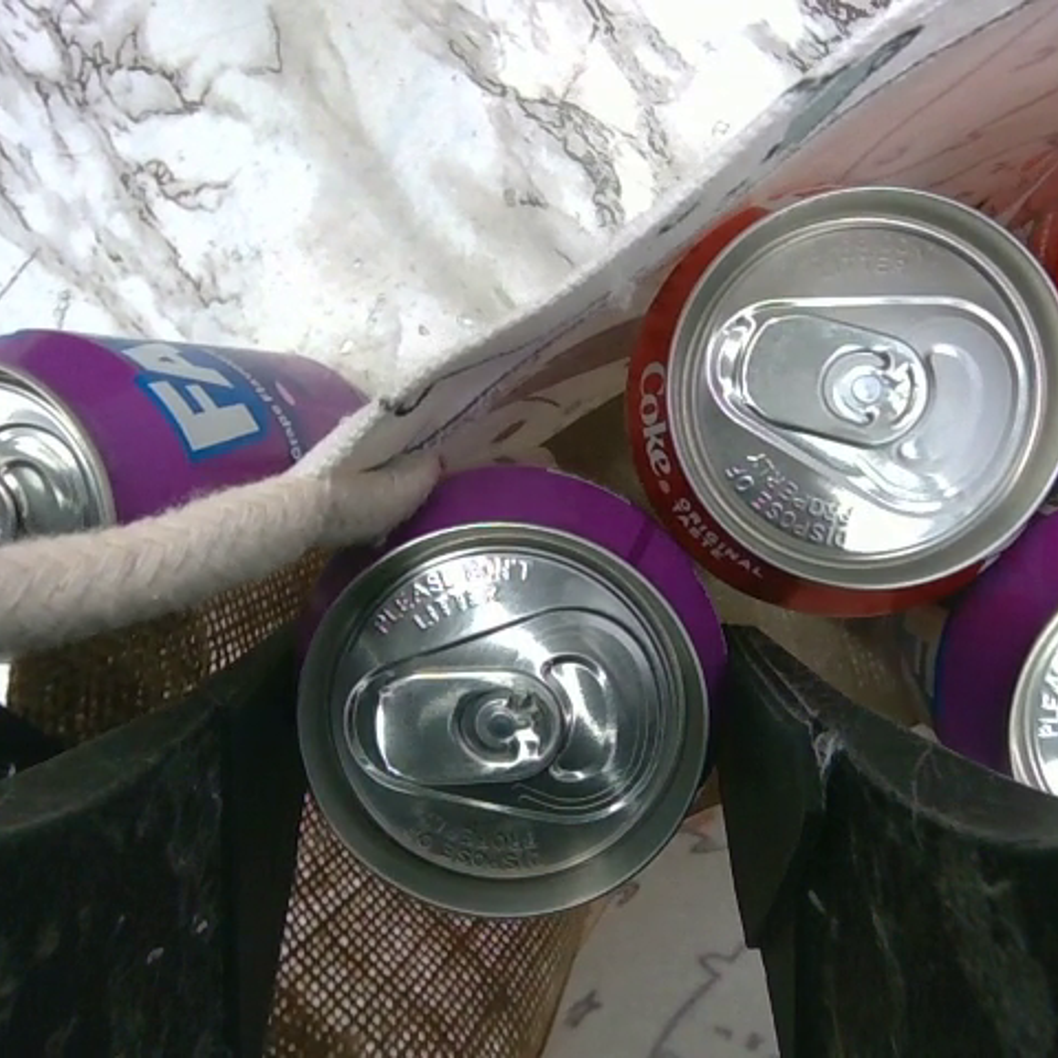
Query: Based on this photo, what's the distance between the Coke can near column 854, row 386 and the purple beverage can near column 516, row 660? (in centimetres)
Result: about 5.9 centimetres
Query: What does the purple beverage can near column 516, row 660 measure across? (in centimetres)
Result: about 5.5 centimetres
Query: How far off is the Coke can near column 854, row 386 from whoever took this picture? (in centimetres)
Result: about 11.9 centimetres
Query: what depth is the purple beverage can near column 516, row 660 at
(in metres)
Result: about 0.114 metres
